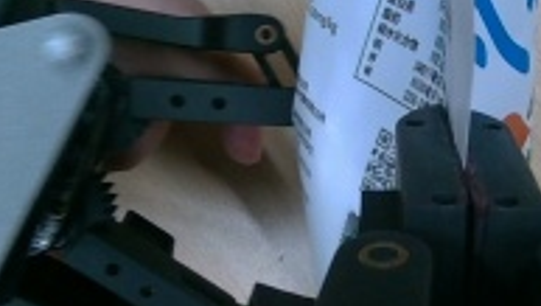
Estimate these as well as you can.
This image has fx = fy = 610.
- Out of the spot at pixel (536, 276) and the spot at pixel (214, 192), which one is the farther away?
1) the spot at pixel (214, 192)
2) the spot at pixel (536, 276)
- 1
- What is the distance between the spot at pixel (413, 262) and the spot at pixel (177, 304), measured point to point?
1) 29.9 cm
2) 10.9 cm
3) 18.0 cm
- 2
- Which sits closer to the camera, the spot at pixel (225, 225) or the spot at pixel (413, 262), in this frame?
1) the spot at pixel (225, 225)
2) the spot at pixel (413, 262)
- 2
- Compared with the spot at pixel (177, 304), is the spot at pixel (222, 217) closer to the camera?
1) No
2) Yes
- 1
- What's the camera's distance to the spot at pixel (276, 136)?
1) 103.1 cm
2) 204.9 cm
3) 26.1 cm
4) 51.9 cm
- 3
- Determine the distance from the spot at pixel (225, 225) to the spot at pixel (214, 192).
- 1.5 cm
